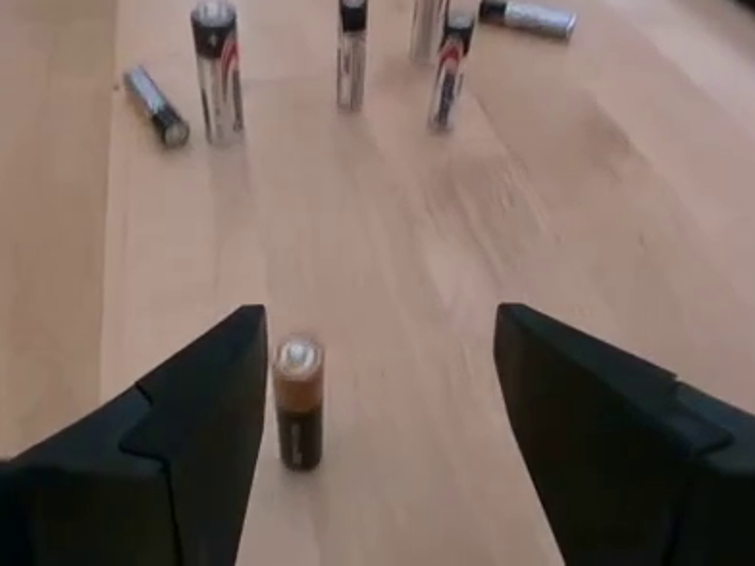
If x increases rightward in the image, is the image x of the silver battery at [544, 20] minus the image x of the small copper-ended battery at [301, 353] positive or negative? Positive.
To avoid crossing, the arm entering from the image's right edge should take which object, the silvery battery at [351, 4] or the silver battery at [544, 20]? The silver battery.
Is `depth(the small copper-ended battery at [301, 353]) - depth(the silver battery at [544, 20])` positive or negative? Negative.
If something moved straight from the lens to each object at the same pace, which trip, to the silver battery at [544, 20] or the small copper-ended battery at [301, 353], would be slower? The silver battery.
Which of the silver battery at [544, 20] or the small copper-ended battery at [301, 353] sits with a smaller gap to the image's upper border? The silver battery.
